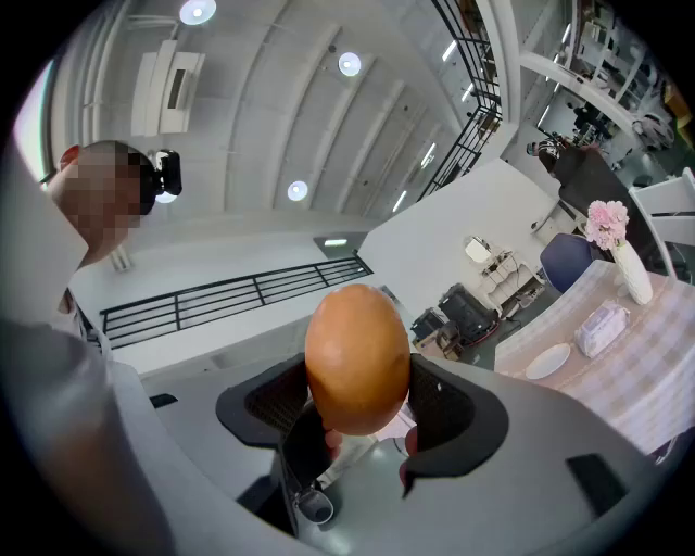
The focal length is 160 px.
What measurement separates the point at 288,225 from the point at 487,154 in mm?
5784

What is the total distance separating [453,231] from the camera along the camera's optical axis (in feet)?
9.570

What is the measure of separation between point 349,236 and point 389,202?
3415 mm

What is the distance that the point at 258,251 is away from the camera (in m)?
3.390

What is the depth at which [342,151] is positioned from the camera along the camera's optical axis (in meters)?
4.593

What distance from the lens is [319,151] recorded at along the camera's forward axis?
164.81 inches

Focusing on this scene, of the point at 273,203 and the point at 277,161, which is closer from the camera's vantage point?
the point at 277,161

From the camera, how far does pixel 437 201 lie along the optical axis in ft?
9.958

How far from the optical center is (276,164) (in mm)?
3677

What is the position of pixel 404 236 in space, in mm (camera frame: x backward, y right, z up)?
(-3684, 1212, 940)

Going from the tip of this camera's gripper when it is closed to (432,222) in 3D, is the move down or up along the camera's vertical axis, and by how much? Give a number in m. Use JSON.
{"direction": "up", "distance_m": 1.200}

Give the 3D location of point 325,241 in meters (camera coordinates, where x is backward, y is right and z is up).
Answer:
(-5.253, -0.894, 1.137)

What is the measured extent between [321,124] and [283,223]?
10.076 ft

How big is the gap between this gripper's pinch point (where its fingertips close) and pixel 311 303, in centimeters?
291.0

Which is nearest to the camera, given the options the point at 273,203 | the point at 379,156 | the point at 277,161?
the point at 277,161

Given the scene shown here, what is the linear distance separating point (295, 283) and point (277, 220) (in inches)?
90.83

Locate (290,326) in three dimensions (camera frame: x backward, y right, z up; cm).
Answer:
(-252.7, -101.5, -81.8)

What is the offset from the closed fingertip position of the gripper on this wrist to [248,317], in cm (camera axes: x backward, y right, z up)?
(-208.2, -156.3, -56.9)

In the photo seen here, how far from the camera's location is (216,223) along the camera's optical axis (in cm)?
335.2

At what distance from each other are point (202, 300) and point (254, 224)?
8.200 feet

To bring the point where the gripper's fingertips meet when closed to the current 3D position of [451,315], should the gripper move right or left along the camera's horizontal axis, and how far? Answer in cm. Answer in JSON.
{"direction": "right", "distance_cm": 172.6}

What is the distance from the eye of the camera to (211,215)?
3.444 m

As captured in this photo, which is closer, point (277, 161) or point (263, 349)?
point (263, 349)

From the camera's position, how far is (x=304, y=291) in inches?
128.85

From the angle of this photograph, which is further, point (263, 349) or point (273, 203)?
point (273, 203)

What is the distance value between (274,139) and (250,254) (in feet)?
9.733

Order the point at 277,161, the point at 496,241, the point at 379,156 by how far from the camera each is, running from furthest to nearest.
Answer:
the point at 379,156 → the point at 277,161 → the point at 496,241
